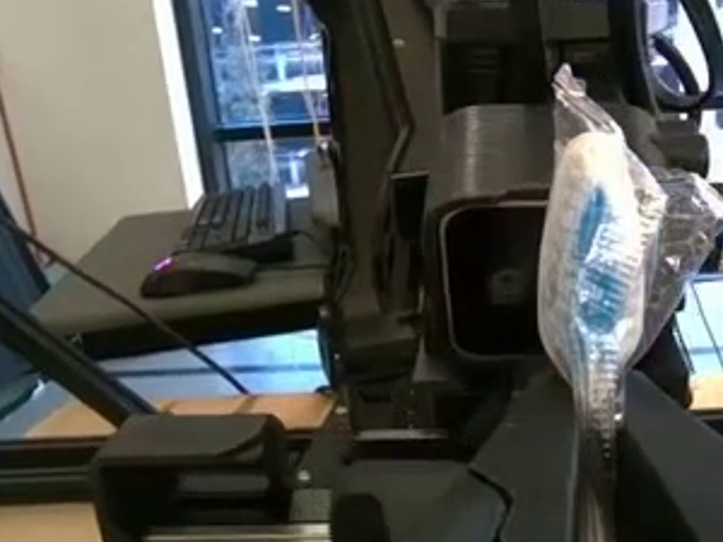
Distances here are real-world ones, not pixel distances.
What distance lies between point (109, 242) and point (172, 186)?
251.2 centimetres

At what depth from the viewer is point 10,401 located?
3104 millimetres

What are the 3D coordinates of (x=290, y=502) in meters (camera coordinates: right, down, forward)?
(-0.014, 0.050, 0.174)

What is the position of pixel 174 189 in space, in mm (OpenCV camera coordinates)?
(-797, -363, 3676)

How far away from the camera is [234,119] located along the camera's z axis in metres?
3.716

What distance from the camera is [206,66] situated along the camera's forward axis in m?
3.674

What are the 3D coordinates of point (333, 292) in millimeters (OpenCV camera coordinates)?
(-16, 15, 554)

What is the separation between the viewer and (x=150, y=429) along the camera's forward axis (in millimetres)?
167

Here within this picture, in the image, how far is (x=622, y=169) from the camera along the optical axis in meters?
0.102

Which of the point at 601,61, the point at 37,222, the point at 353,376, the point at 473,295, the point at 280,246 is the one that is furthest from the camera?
the point at 37,222

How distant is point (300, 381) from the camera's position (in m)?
0.857

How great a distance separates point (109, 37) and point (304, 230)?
281.8 cm

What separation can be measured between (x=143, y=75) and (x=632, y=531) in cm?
371.3

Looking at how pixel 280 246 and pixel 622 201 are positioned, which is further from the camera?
pixel 280 246

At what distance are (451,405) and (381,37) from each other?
0.723ft

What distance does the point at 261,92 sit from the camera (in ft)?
12.047

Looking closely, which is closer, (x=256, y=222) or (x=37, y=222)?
(x=256, y=222)

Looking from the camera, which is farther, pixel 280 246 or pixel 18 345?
pixel 280 246

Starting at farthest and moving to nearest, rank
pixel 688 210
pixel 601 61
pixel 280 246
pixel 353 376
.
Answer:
pixel 280 246 > pixel 353 376 > pixel 601 61 > pixel 688 210

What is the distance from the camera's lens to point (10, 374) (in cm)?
310.5

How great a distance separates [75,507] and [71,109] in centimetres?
330.3

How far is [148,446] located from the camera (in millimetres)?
162

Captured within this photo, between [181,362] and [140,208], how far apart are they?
115.58 inches
